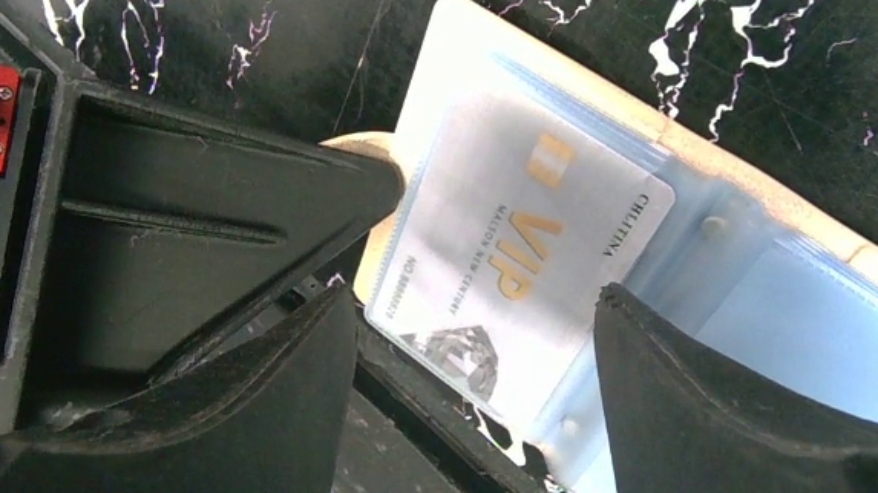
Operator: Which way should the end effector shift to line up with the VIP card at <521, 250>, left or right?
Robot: right
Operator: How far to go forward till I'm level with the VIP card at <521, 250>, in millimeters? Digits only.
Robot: 15
